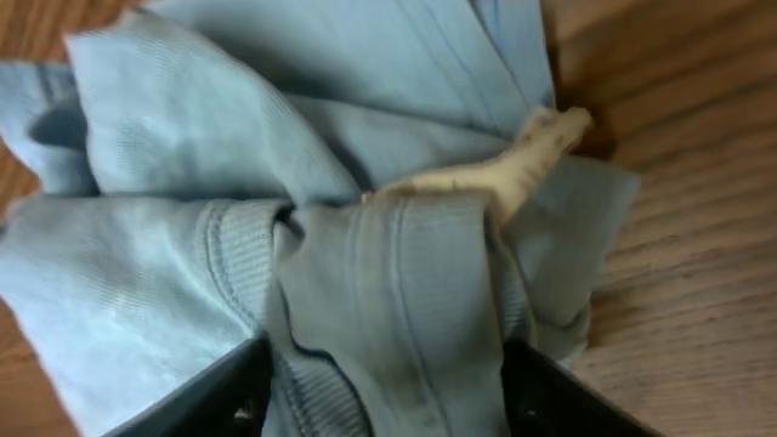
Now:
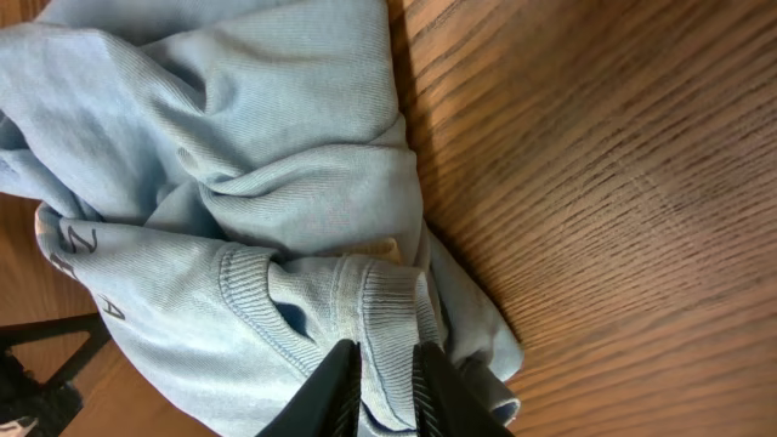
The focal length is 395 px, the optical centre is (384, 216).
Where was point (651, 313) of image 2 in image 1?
out of view
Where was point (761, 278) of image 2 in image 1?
out of view
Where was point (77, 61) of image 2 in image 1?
[42, 152]
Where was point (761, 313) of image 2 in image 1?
out of view
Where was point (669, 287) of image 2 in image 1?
out of view
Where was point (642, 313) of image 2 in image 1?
out of view
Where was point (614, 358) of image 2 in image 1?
out of view
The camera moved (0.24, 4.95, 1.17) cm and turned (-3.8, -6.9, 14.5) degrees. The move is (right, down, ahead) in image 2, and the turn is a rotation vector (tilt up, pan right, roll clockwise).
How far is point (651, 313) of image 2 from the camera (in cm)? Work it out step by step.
In image 1: out of view, so can't triangulate
Depth ≈ 15.3 cm
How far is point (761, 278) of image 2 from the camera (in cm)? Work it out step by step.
In image 1: out of view, so can't triangulate
Depth ≈ 13.1 cm
